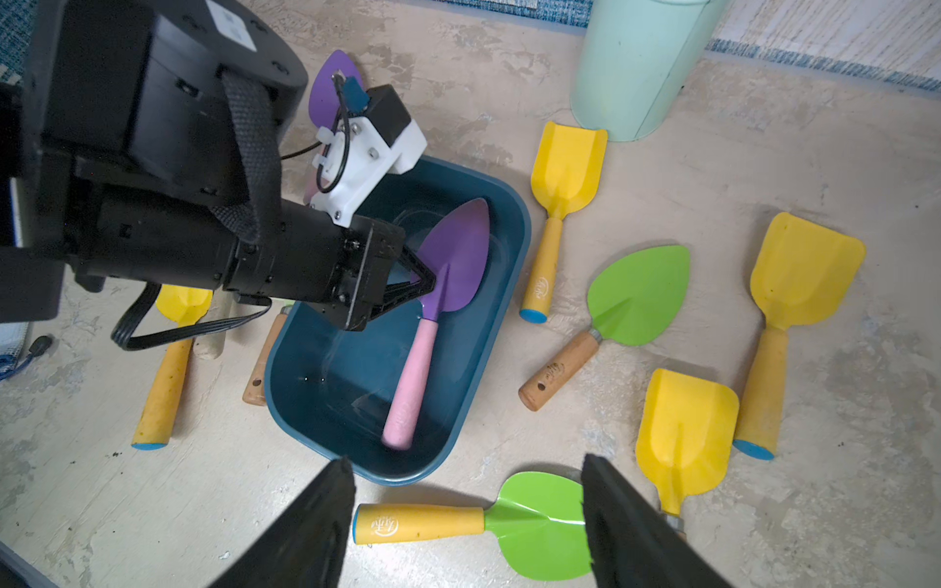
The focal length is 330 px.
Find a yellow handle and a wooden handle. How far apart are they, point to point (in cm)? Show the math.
Yellow handle: pixel (383, 523), depth ~ 25.7 cm
Wooden handle: pixel (557, 372), depth ~ 28.0 cm
Difference in the image plane ~ 17.5 cm
Depth difference = 28.0 - 25.7 = 2.3 cm
Straight-line distance = sqrt(difference in the image plane**2 + depth difference**2) = sqrt(17.5**2 + 2.3**2) = 17.7 cm
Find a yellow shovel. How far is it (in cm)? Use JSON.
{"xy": [570, 158], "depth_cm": 36.0}
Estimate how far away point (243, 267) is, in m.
0.17
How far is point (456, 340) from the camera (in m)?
0.32
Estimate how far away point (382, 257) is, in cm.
20.7
